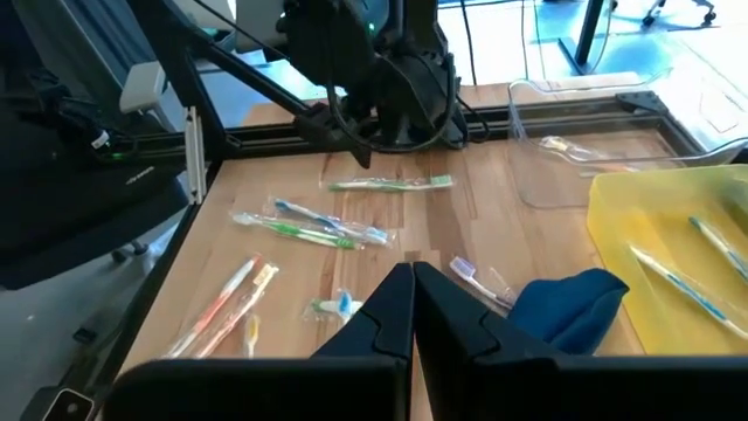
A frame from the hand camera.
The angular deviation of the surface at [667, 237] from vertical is 90°.
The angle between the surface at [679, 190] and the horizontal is 76°.
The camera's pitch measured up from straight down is 44°.
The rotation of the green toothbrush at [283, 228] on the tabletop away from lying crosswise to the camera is 22°.
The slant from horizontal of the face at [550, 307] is 26°.
